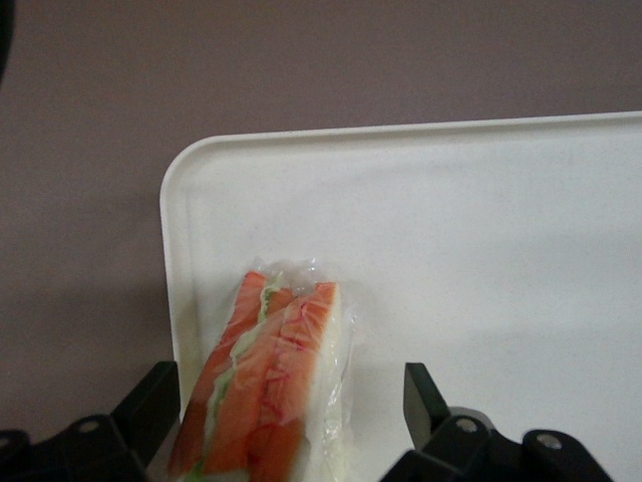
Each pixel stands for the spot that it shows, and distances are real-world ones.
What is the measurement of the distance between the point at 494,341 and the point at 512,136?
0.394 ft

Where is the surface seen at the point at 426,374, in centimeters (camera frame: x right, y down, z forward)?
(3.6, 4.5, 13.7)

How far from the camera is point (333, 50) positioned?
218 mm

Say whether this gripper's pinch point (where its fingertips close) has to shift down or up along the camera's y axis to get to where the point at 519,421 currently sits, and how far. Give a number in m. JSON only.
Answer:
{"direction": "down", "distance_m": 0.051}

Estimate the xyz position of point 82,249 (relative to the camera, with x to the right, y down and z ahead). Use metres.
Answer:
(-0.133, 0.002, 0.213)

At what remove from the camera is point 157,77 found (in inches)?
8.38

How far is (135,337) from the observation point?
21.6 centimetres

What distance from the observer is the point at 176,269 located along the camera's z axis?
0.691 ft

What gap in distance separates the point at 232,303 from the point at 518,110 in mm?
198

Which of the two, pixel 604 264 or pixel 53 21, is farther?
pixel 604 264

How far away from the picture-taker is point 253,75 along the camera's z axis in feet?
0.71

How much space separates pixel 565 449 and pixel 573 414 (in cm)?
17.2

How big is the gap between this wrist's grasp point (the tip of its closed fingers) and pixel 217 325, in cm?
7.2

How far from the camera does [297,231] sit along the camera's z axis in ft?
0.72

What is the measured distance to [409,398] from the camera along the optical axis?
139mm

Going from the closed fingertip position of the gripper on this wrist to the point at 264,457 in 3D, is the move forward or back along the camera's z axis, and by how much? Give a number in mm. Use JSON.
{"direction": "back", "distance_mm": 44}

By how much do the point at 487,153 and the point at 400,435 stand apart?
0.559 ft

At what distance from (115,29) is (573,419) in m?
0.34

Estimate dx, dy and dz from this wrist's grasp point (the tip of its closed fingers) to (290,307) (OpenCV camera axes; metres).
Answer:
(-0.004, -0.022, 0.028)

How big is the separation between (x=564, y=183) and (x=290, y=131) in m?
0.16

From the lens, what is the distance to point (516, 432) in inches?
9.01

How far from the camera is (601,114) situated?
0.22 m

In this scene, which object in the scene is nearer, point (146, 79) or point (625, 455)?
point (146, 79)

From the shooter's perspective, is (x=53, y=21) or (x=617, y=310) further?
(x=617, y=310)

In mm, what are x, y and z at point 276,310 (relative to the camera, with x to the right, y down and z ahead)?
(-23, 32, 192)
